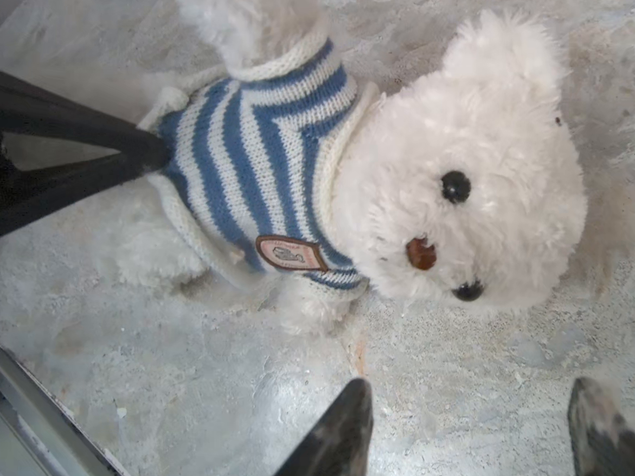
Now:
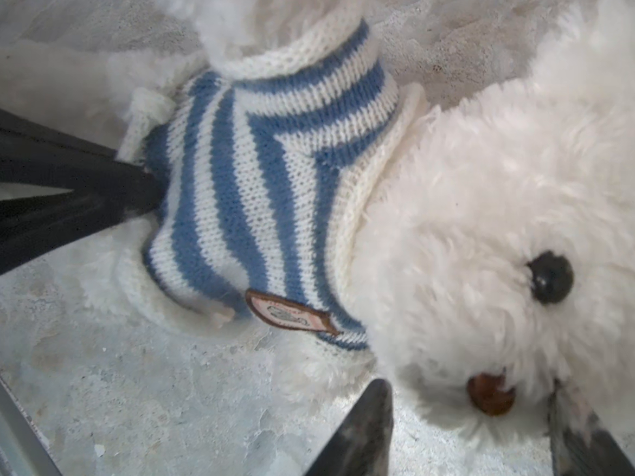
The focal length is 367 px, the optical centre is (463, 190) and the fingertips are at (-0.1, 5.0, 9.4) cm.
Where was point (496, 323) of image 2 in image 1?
[419, 209]
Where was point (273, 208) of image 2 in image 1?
[272, 169]
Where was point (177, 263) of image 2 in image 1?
[208, 206]
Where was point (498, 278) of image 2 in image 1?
[420, 185]
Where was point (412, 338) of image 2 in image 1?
[371, 227]
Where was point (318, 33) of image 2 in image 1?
[299, 48]
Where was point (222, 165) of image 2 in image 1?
[233, 141]
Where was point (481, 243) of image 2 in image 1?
[411, 168]
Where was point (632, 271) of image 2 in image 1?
[502, 175]
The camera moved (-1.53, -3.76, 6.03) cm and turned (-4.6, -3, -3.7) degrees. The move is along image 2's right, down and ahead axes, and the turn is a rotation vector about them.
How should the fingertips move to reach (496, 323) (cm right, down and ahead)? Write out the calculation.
In image 1: (419, 209)
Lens distortion: small
Corrected for the turn = (419, 209) rotated by (4.6, 3, 3.7) degrees = (438, 177)
Shift in y = 177 - 323 = -146 px
Pixels from centre = 177 - 190 = -13 px
Depth = (focal length × move down - pixels from centre × move ahead) / shift = (367 × (-3.76) - (-13) × 6.03) / (-146) = (-1379.92 - (-78.39)) / (-146) = -1301.53 / (-146) = 8.9 cm
Right of the camera ≈ 0.8 cm
Down from the camera ≈ 3.0 cm
Offset = (right, down, depth) - fingertips = (0.8, 3.0, 8.9) - (-0.1, 5.0, 9.4) = (0.9, -2.0, -0.5) cm
Between the fingers? no
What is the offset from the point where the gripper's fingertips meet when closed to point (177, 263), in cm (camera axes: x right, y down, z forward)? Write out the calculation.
In image 1: (208, 206)
Lens distortion: small
Corrected for the turn = (208, 206) rotated by (4.6, 3, 3.7) degrees = (236, 161)
Shift in y = 161 - 263 = -102 px
Pixels from centre = 161 - 190 = -29 px
Depth = (focal length × move down - pixels from centre × move ahead) / shift = (367 × (-3.76) - (-29) × 6.03) / (-102) = (-1379.92 - (-174.87)) / (-102) = -1205.05 / (-102) = 11.8 cm
Right of the camera ≈ -9.2 cm
Down from the camera ≈ 2.1 cm
Offset = (right, down, depth) - fingertips = (-9.2, 2.1, 11.8) - (-0.1, 5.0, 9.4) = (-9.1, -2.9, 2.4) cm
Between the fingers? no
